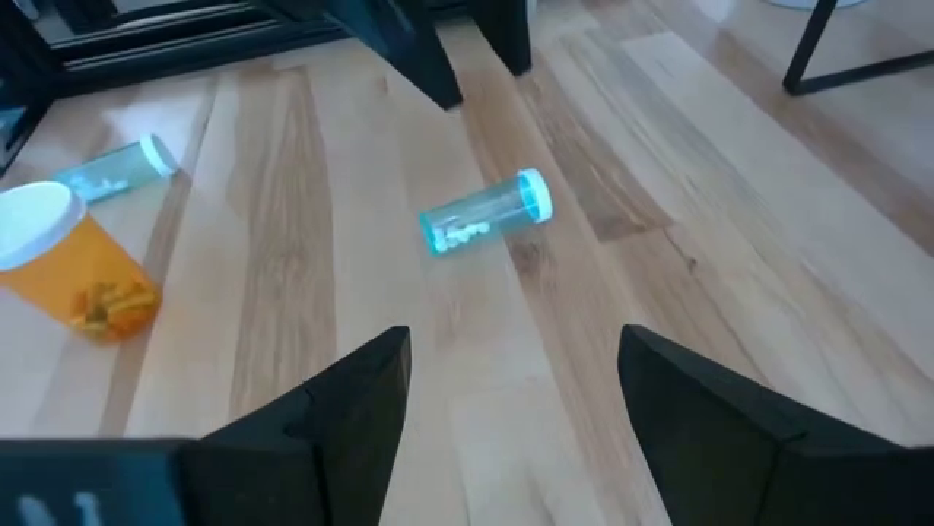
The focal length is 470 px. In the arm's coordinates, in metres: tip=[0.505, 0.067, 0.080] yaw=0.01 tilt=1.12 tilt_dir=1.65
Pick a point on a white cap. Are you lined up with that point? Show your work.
White cap: at (44, 209)
Where the gripper would land if lowered straight down: (539, 473)
Gap right in the image ≈ -0.186 m
Gap up in the image ≈ 0.084 m
Image right, in the arm's axes = (cos(yaw), sin(yaw)) = (cos(0.01), sin(0.01)) = (1.000, 0.010)
Image up, in the arm's axes = (-sin(yaw), cos(yaw)) = (-0.010, 1.000)
Move = gap right × image right + gap up × image up = -0.186 × (1.000, 0.010) + 0.084 × (-0.010, 1.000) = (-0.187, 0.082) m
Goal = tip + move = (0.505, 0.067) + (-0.187, 0.082) = (0.318, 0.149) m
Length of the move = √((-0.187)² + 0.082²) = 0.204 m
Lined up (within 0.02 m)? 0.204 ≥ 0.02, so no
